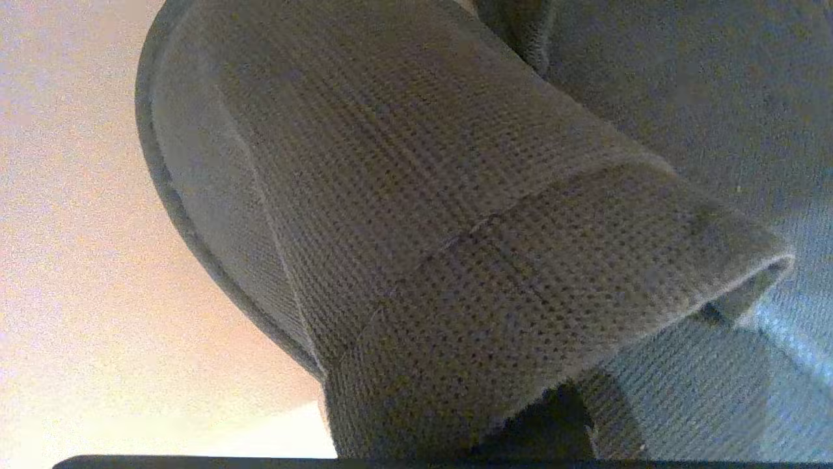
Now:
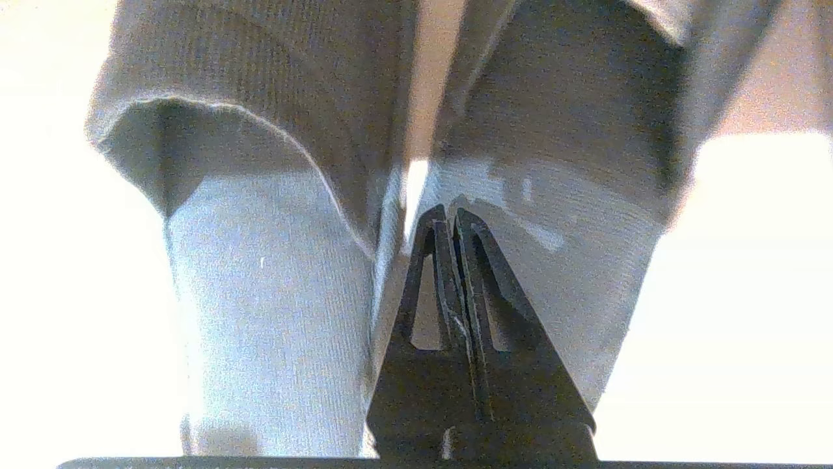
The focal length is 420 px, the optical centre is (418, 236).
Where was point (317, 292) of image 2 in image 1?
out of view
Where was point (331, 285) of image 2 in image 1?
out of view
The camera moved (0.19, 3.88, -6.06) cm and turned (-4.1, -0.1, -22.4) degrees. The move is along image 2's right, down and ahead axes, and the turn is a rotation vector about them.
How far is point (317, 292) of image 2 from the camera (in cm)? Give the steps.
Same point in image 1: out of view, so can't triangulate
Depth ≈ 15.1 cm
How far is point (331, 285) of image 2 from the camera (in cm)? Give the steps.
Same point in image 1: out of view, so can't triangulate
Depth ≈ 15.0 cm
